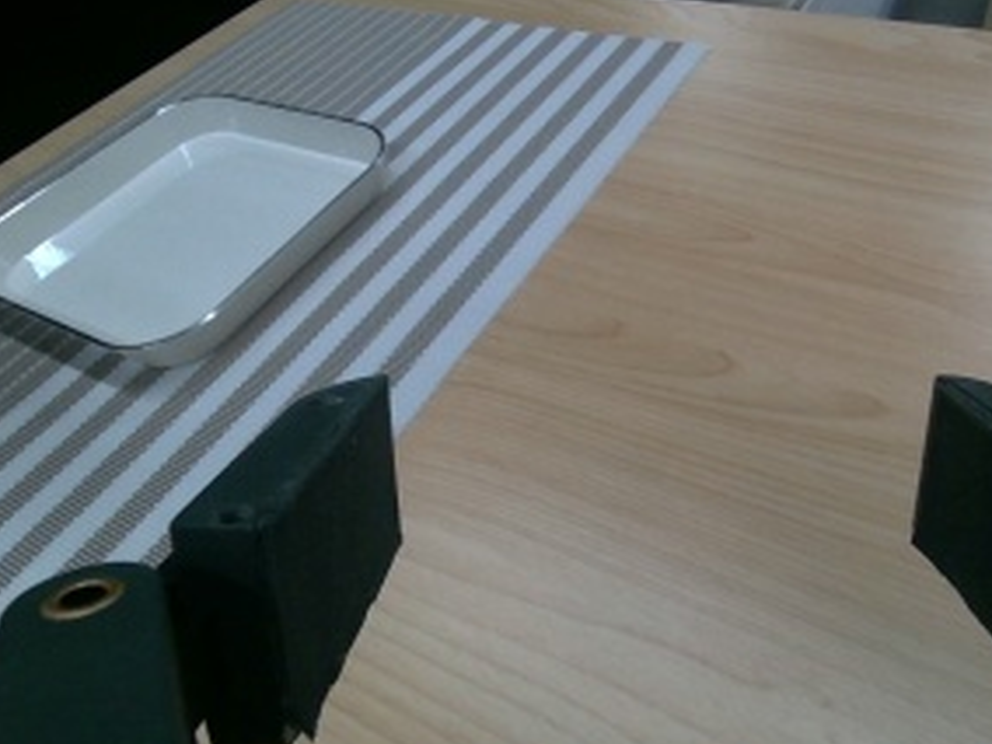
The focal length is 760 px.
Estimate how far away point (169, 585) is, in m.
0.065
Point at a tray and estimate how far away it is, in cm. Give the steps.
Pixel: (151, 246)
Edges: (50, 320), (348, 119)
Span in the image = sqrt((348 - 50)^2 + (320 - 119)^2) = 359 px
Actual span: about 15.3 cm
Depth = focal length * actual span / span in the image = 760 * 15.3 / 359 = 32.4 cm
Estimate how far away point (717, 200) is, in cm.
30.9
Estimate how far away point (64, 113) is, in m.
0.491
